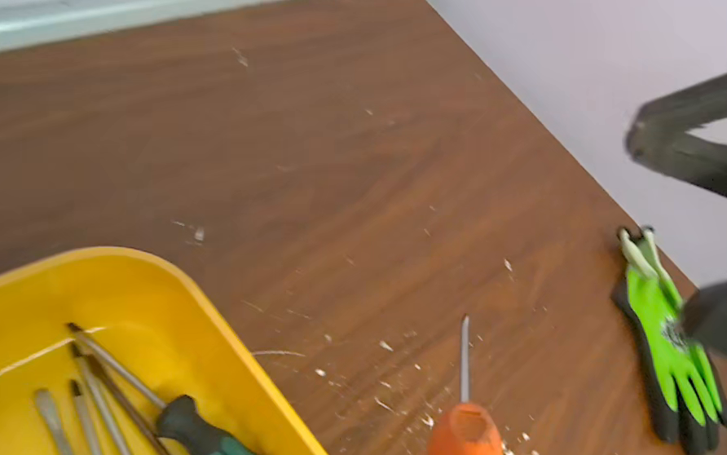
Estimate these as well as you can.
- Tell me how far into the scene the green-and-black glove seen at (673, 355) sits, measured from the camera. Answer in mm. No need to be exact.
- Around 496 mm
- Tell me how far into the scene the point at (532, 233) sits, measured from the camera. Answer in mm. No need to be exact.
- Around 567 mm
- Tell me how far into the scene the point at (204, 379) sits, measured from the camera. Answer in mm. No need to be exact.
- Around 364 mm
